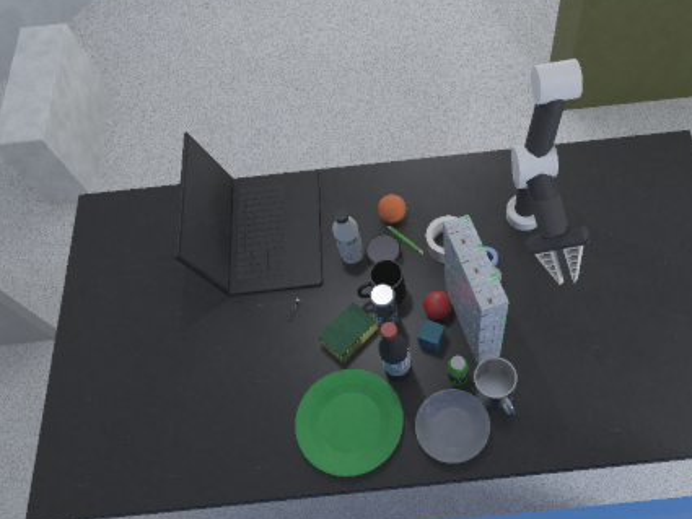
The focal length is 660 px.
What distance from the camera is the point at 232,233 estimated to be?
168.9 centimetres

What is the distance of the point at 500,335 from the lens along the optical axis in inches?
52.44

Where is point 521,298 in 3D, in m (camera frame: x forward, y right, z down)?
(1.500, 0.407, 0.091)

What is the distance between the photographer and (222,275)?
1595 millimetres

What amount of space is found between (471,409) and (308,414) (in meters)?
0.350

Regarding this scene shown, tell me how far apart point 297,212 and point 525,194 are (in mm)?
567

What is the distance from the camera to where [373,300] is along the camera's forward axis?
140.8cm

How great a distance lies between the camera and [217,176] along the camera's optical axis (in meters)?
1.689

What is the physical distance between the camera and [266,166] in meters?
2.771

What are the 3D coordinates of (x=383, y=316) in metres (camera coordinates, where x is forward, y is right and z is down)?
(1.447, 0.084, 0.126)

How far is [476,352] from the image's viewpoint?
1.402m

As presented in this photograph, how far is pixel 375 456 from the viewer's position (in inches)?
53.92

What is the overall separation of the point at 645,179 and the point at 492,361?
25.51 inches

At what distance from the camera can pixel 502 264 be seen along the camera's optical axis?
1549 millimetres

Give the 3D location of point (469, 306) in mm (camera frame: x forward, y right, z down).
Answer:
(1298, 247, 94)
